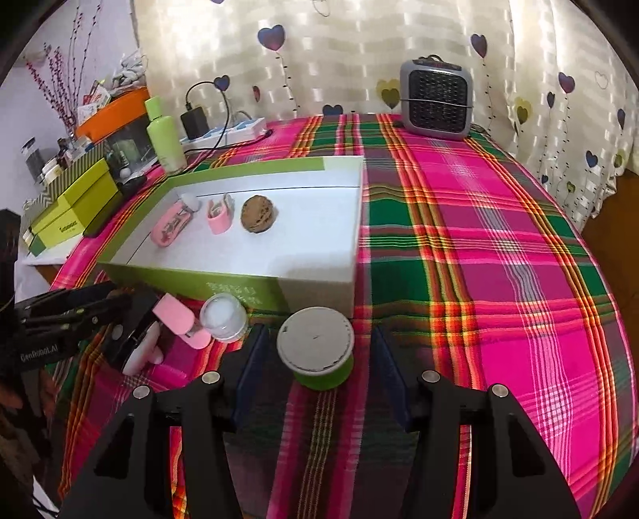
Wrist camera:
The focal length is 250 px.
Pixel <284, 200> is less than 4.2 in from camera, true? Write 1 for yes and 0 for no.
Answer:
0
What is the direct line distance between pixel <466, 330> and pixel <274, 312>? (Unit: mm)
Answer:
118 mm
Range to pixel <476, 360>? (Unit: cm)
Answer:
10.9 cm
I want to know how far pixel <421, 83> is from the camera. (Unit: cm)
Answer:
26.5 cm
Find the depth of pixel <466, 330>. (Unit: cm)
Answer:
12.3 cm
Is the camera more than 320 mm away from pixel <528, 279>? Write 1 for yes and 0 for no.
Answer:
0
